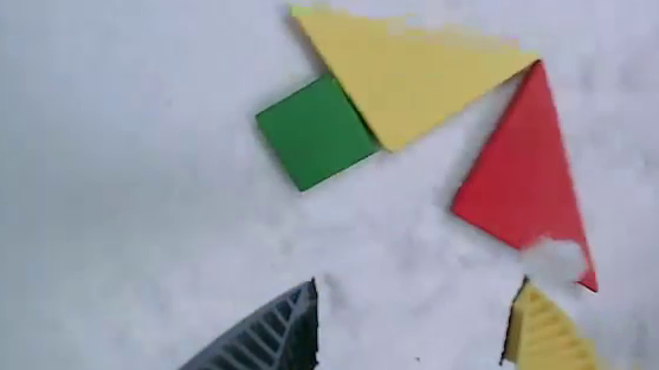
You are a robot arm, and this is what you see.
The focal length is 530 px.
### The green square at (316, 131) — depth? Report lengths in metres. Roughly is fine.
0.21

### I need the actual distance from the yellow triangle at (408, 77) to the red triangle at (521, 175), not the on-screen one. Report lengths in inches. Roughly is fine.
2

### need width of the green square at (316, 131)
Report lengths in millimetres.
36

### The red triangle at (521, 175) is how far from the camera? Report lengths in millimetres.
207

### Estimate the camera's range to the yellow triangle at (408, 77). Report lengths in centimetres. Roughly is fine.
20

